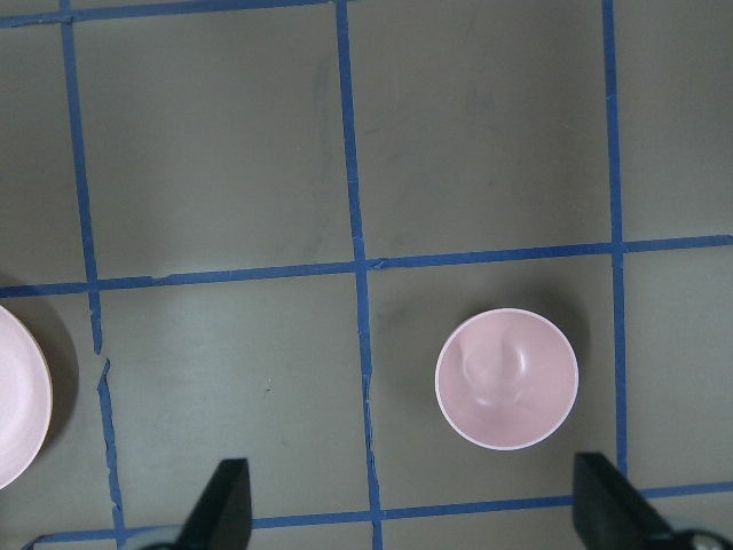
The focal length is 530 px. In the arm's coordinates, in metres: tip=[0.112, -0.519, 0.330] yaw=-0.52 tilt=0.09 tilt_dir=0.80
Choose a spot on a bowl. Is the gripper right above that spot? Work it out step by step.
Bowl: at (507, 363)
Where the gripper would land: (378, 333)
Offset right in the picture: about 0.117 m
Offset up in the picture: about -0.031 m
Picture right, in the arm's axes = (cos(yaw), sin(yaw)) = (cos(-0.52), sin(-0.52)) = (0.868, -0.497)
Picture up, in the arm's axes = (-sin(yaw), cos(yaw)) = (0.497, 0.868)
Move = offset right * picture right + offset up * picture up = 0.117 * (0.868, -0.497) + (-0.031) * (0.497, 0.868) = (0.086, -0.085) m
Goal = tip + move = (0.112, -0.519) + (0.086, -0.085) = (0.198, -0.604) m
Distance to move = sqrt(0.086^2 + (-0.085)^2) = 0.121 m
Lined up (within 0.02 m)? 0.121 >= 0.02, so no
